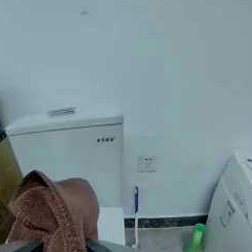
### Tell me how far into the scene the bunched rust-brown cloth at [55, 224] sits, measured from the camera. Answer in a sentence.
The depth of the bunched rust-brown cloth at [55, 224] is 0.083 meters.

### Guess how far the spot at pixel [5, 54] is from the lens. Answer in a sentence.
Along the camera's viewing axis, the spot at pixel [5, 54] is 0.492 meters out.

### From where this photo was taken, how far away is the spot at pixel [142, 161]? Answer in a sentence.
The camera sees the spot at pixel [142, 161] at a depth of 0.708 meters.

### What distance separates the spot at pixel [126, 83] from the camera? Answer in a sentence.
The distance from the camera to the spot at pixel [126, 83] is 0.601 meters.

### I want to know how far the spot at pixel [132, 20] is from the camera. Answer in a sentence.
In this image, the depth of the spot at pixel [132, 20] is roughly 0.540 meters.

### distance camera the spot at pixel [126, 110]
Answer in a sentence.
Measured from the camera, the spot at pixel [126, 110] is 0.632 meters away.

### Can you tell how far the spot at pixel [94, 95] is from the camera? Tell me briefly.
The spot at pixel [94, 95] sits 0.598 meters from the camera.

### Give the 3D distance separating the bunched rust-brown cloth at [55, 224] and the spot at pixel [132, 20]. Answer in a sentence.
The segment joining the bunched rust-brown cloth at [55, 224] and the spot at pixel [132, 20] has a length of 0.632 meters.

